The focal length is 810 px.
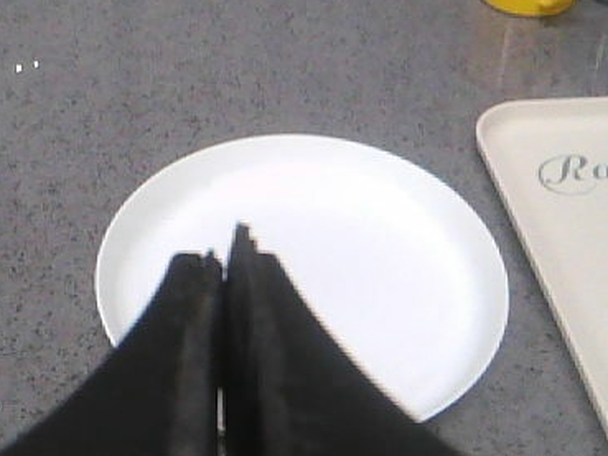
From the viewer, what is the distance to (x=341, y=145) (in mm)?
441

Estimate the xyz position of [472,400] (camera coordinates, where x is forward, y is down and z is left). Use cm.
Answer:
(35.5, 7.0, -6.8)

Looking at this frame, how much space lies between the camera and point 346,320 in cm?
38.1

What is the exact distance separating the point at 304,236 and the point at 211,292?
313mm

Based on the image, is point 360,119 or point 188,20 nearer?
point 360,119

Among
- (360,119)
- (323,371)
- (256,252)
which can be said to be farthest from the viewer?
(360,119)

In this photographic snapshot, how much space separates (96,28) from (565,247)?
1.136ft

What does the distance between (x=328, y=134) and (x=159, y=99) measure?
0.363 feet

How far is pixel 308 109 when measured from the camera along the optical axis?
497mm

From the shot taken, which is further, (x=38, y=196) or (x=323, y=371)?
(x=38, y=196)

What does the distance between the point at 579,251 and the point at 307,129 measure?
0.163 m

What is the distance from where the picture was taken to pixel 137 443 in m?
0.071

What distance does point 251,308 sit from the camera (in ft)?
0.329

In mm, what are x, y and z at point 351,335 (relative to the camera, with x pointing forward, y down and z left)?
(375, 47, -21)

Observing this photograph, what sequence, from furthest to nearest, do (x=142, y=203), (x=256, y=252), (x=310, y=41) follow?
(x=310, y=41), (x=142, y=203), (x=256, y=252)

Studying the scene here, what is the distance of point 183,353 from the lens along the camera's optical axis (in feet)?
0.292

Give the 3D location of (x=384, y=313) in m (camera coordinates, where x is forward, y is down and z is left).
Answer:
(0.385, 0.039, -0.037)

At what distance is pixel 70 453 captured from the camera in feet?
0.224

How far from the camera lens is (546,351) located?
0.373 metres

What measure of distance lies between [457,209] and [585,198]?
7.7cm

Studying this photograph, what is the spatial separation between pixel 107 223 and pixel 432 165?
0.600 ft

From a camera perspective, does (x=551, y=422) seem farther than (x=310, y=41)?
No

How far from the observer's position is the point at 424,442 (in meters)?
0.076
